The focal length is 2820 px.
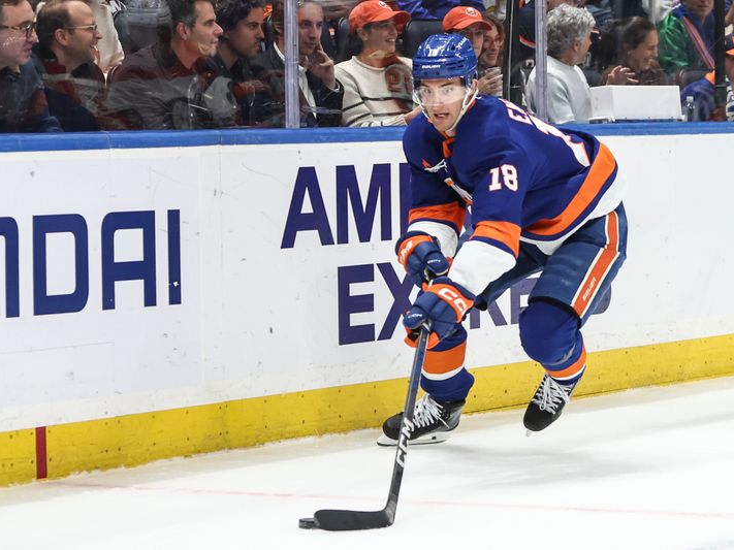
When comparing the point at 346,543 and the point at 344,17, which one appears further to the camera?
the point at 344,17

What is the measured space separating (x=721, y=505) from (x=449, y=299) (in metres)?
0.85

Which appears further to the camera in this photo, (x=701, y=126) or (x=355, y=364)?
(x=701, y=126)

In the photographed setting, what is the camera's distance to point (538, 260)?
340 inches

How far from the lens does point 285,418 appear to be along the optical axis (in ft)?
28.9

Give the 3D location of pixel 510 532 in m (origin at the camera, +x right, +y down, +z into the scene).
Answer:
(0.33, 0.60, 6.51)

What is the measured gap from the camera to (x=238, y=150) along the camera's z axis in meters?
8.57

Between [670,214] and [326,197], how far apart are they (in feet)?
7.84

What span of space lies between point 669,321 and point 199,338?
10.4ft

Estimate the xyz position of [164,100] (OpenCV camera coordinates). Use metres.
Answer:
(-0.60, -0.52, 8.40)

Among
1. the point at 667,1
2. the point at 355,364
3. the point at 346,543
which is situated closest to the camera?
the point at 346,543

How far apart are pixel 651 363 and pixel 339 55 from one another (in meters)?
2.34

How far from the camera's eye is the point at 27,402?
25.0 ft

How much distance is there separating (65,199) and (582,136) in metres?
1.76

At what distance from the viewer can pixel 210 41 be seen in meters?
8.56

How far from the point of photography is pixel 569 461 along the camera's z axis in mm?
8216

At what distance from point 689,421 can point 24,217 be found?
2.87 metres

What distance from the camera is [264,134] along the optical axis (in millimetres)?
8697

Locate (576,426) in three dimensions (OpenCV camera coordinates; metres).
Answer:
(0.70, 0.50, 9.37)

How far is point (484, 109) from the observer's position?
770 cm

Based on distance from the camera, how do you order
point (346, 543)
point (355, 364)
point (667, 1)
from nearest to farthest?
point (346, 543)
point (355, 364)
point (667, 1)

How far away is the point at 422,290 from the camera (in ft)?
26.1
